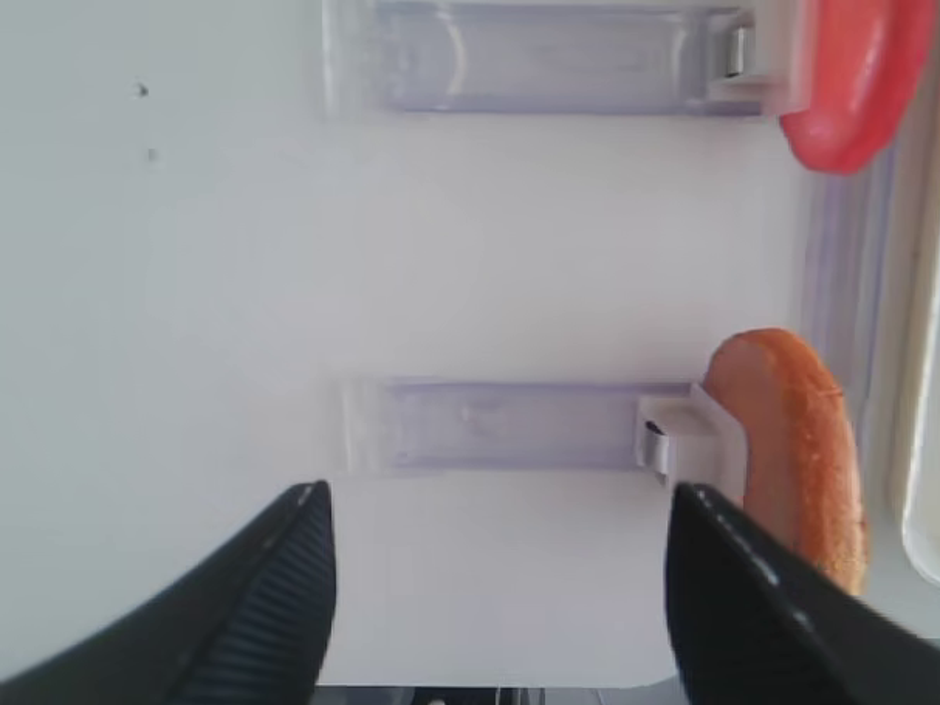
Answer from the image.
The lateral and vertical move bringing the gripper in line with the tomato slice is 3.9 in right and 2.7 in up.
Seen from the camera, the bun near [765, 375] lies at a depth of 8.0 in.
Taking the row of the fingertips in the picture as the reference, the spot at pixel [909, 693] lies below it.
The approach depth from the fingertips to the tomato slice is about 4.4 in.
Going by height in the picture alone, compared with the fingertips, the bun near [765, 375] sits higher.
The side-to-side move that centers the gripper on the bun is 2.8 in right.
